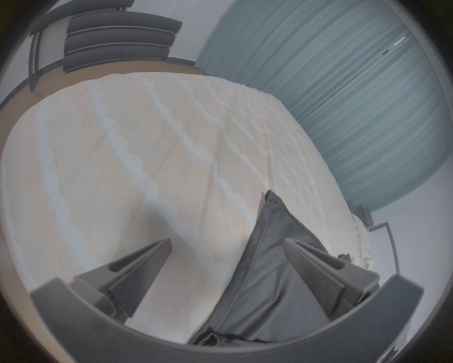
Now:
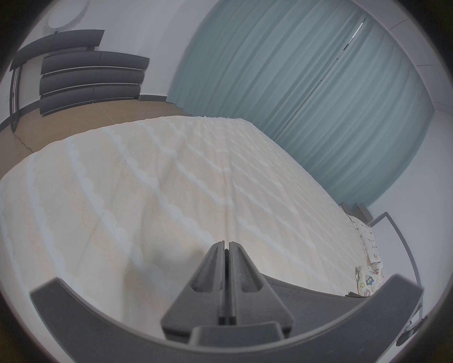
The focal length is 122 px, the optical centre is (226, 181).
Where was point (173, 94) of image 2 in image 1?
[202, 60]
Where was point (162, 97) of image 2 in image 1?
[191, 62]
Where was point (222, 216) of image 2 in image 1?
[265, 163]
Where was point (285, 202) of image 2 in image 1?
[305, 172]
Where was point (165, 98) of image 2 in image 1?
[193, 63]
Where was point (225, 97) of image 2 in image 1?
[256, 71]
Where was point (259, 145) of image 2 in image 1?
[287, 123]
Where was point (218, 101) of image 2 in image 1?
[248, 74]
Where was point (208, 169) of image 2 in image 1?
[252, 127]
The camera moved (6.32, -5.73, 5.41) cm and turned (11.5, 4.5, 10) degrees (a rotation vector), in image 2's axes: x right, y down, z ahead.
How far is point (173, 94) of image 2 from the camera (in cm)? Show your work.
In image 1: (202, 60)
Lens distortion: too large to triangulate
Estimated depth ≈ 153.2 cm
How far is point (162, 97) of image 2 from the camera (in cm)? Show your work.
In image 1: (191, 62)
Lens distortion: too large to triangulate
Estimated depth ≈ 150.3 cm
